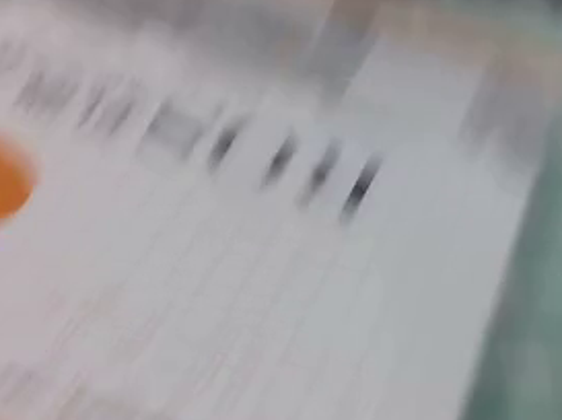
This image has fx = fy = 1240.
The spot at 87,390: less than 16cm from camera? no
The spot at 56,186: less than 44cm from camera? yes
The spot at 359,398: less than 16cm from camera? no
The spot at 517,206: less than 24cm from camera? no
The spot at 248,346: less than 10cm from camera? no
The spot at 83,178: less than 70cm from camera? yes
